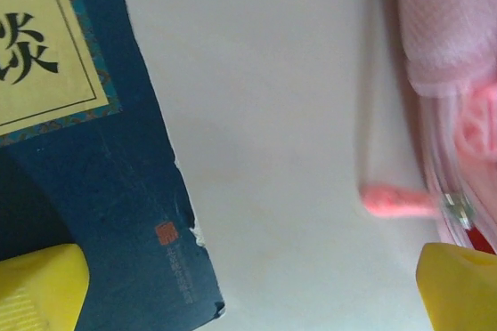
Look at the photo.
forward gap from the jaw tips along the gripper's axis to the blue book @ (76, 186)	0.011 meters.
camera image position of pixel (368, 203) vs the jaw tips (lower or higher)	Higher.
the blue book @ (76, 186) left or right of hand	Left.
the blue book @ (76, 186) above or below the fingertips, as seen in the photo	Above.
